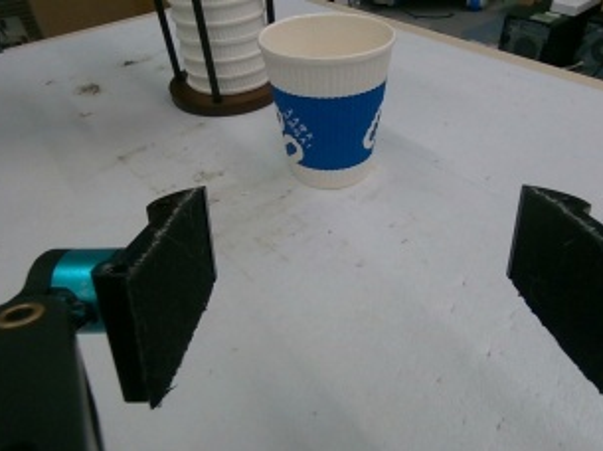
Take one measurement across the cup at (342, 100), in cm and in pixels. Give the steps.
Physical size ≈ 6.3 cm
Endpoints: (275, 100), (382, 100)
Apparent size = 382 − 275 = 107 px
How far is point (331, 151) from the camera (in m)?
0.265
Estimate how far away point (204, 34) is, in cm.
32.8
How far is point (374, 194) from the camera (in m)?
0.284
